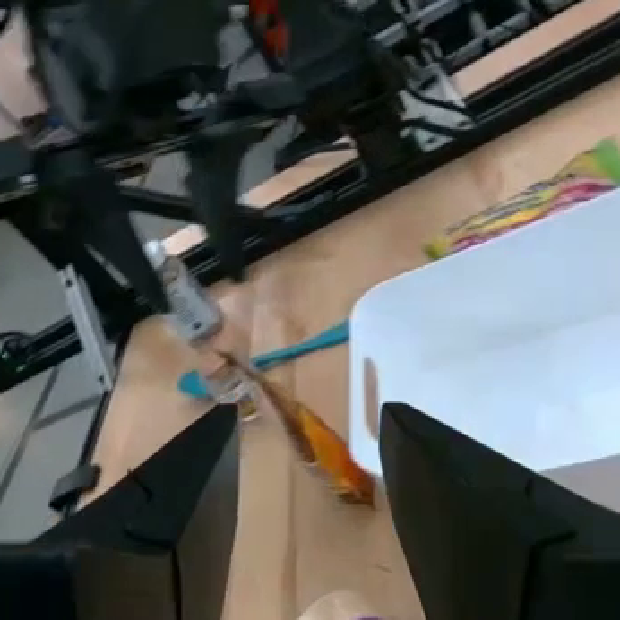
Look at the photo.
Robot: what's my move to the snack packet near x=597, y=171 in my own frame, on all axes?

Right: 0.228 m / up: 0.017 m / forward: 0.313 m.

